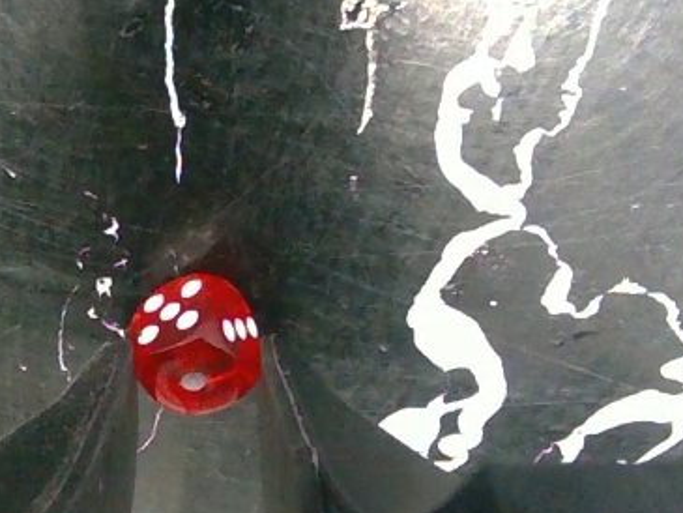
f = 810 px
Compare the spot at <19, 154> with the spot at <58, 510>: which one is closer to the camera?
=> The spot at <58, 510>.
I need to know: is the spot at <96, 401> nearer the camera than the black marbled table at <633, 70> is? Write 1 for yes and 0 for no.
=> 1
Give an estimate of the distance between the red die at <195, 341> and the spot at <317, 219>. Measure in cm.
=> 2.8 centimetres.
